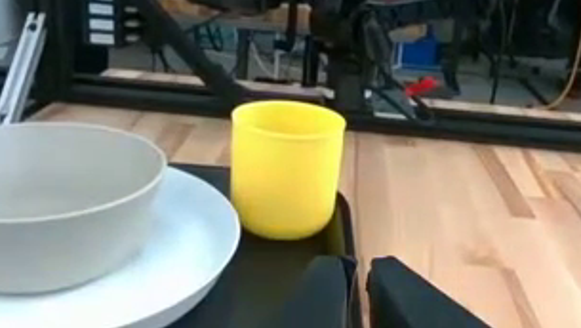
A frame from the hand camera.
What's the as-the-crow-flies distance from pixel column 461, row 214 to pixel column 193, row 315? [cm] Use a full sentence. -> Taking depth into account, pixel column 461, row 214 and pixel column 193, row 315 are 28.1 cm apart.
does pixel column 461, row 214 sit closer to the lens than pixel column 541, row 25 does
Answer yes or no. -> yes
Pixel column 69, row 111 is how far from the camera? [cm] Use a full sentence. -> From where the picture was taken, pixel column 69, row 111 is about 75.4 cm away.
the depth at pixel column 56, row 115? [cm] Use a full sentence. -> The depth of pixel column 56, row 115 is 74.3 cm.
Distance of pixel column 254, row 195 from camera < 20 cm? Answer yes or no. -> no
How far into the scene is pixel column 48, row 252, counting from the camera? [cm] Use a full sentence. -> The z-distance from the camera to pixel column 48, row 252 is 36.6 cm.
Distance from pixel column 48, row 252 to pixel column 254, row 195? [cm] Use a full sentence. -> The segment joining pixel column 254, row 195 and pixel column 48, row 252 has a length of 16.0 cm.
